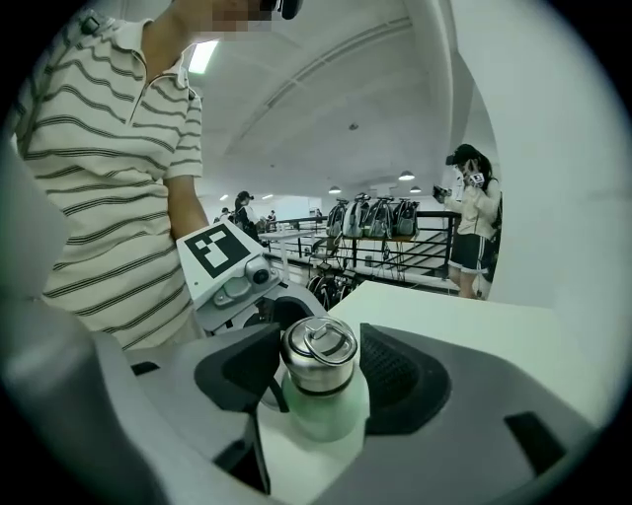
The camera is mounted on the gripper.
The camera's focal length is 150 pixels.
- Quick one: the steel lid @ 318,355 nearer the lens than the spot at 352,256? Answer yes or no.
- yes
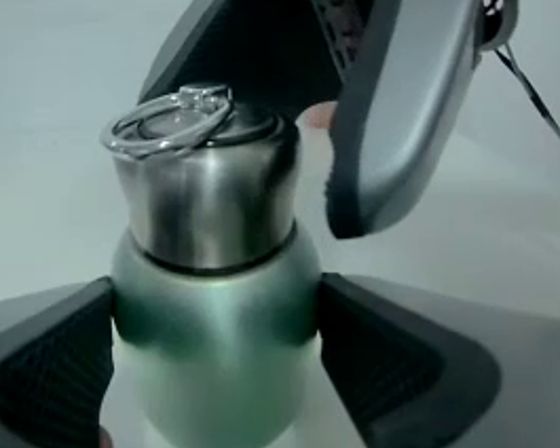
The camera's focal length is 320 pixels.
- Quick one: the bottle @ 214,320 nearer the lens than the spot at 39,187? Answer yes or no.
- yes
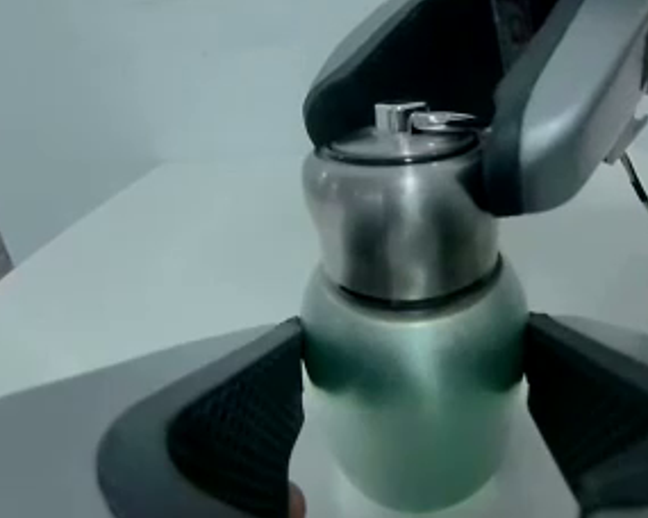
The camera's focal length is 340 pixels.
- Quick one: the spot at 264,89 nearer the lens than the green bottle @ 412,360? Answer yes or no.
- no
